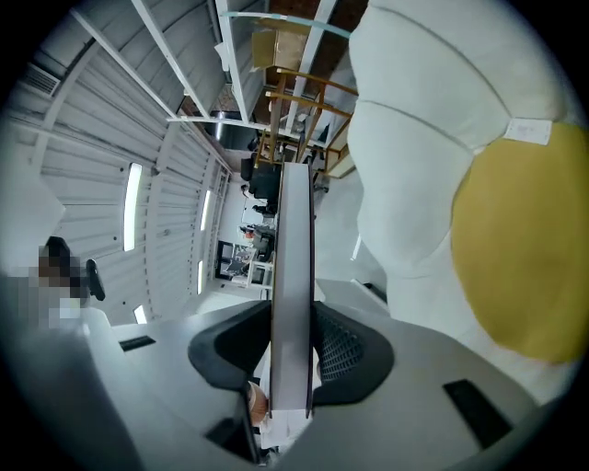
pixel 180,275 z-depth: 3.4 m
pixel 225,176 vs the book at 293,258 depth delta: 4.6 m
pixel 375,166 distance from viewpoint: 0.3 m
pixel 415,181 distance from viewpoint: 0.2 m
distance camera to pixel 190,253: 3.9 m
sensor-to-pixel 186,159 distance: 2.7 m
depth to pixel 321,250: 1.4 m
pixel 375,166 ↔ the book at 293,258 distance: 0.3 m
